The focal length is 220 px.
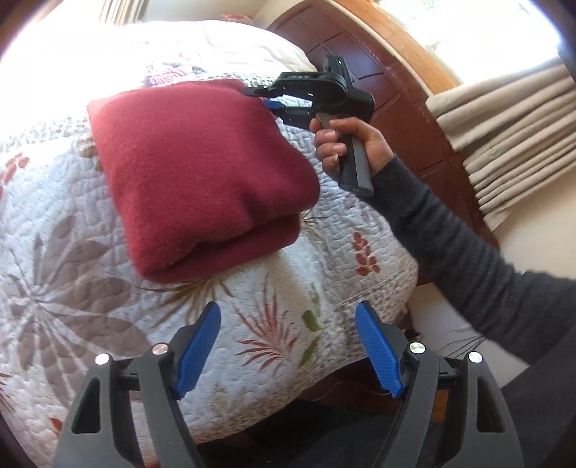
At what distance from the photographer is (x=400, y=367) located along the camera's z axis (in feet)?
0.209

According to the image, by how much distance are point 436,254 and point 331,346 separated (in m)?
0.250

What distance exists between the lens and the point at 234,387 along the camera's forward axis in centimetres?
18.9

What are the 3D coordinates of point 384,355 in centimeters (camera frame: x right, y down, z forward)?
(3.9, 4.3, 7.4)

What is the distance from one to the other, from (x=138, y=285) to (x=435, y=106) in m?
0.955

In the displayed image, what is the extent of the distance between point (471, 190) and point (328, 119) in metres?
0.775

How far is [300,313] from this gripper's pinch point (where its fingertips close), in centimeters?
16.4

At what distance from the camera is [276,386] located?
240 mm

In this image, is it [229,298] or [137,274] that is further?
[229,298]

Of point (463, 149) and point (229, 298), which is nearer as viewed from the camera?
point (229, 298)

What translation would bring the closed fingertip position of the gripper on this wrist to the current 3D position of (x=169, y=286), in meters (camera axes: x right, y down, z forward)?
(-0.109, 0.003, 0.055)

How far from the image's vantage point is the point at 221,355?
19.7cm

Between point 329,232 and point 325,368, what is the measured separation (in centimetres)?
26.6

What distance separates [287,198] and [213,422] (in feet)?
0.836

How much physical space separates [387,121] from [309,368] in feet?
3.015

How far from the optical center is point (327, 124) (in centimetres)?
24.0

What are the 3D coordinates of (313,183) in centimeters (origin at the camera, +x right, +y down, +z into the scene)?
(3.1, -7.3, 25.2)

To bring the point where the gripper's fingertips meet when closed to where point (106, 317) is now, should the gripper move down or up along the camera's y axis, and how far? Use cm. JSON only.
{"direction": "down", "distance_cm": 2.8}

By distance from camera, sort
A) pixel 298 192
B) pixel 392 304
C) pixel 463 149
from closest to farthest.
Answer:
pixel 298 192 → pixel 392 304 → pixel 463 149

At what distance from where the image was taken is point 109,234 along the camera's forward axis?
150 millimetres

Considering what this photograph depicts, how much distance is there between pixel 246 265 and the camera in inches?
9.86

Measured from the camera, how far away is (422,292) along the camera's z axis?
0.967 metres

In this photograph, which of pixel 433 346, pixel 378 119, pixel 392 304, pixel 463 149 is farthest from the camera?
pixel 433 346

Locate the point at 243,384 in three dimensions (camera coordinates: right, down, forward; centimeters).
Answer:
(-4.5, 14.6, 19.8)

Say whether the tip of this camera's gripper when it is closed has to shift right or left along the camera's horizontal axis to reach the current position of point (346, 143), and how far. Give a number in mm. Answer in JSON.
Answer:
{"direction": "right", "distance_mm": 70}

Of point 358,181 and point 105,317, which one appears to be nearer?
point 105,317

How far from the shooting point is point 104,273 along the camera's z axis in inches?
5.50
